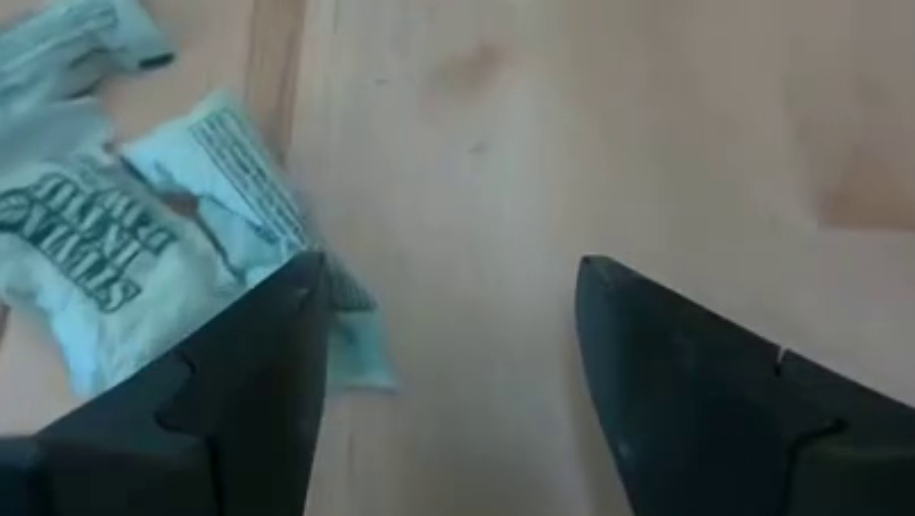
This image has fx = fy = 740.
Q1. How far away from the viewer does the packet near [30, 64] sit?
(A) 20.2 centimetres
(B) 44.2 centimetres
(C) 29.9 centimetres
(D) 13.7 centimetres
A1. D

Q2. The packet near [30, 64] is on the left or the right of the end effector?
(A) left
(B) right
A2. A

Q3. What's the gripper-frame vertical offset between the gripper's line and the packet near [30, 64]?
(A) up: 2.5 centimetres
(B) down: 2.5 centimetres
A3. A

